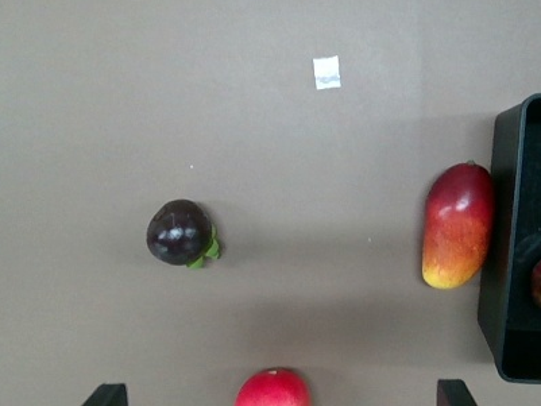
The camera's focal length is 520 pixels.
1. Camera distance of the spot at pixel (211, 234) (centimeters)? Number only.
51.0
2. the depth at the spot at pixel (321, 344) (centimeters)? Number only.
53.9
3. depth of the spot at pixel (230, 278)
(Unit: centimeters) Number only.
54.1
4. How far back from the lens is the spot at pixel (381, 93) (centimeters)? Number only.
49.9
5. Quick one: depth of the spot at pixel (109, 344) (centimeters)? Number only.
56.8
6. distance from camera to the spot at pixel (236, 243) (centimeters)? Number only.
53.6
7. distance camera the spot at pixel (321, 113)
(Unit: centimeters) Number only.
50.8
